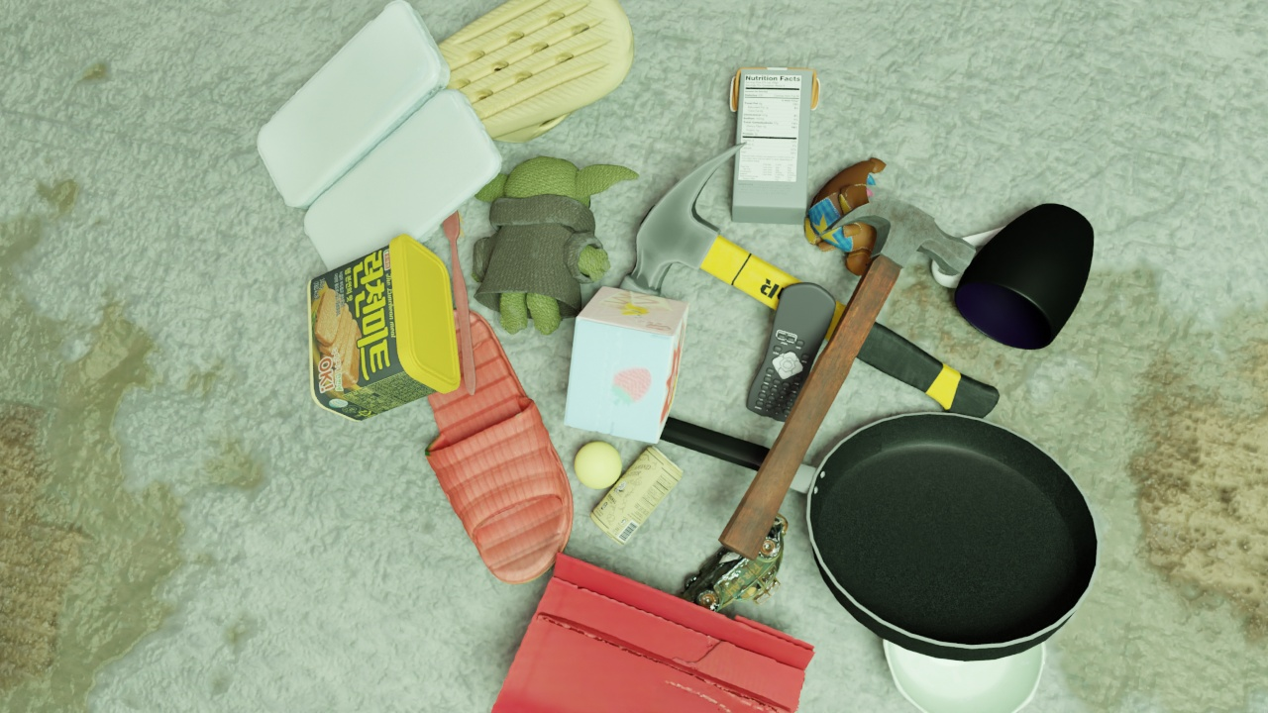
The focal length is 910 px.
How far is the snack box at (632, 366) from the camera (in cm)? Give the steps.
Opposite edges: (636, 291), (608, 435)
Physical size ≈ 11.8 cm
Size in the image = √((636 - 608)² + (435 - 291)²) = 147 px
Distance = focal length × physical size / size in the image = 910 × 11.8 / 147 = 73.0 cm
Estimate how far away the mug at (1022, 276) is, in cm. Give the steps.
Opposite edges: (1083, 216), (981, 332)
Physical size ≈ 12.5 cm
Size in the image = √((1083 - 981)² + (332 - 216)²) = 154 px
Distance = focal length × physical size / size in the image = 910 × 12.5 / 154 = 73.9 cm
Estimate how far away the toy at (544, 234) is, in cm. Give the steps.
Opposite edges: (548, 156), (548, 334)
Physical size ≈ 15.2 cm
Size in the image = 334 - 156 = 178 px
Distance = focal length × physical size / size in the image = 910 × 15.2 / 178 = 77.7 cm
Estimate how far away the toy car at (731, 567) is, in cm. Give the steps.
Opposite edges: (679, 594), (785, 533)
Physical size ≈ 9.9 cm
Size in the image = √((785 - 679)² + (594 - 533)²) = 122 px
Distance = focal length × physical size / size in the image = 910 × 9.9 / 122 = 73.8 cm
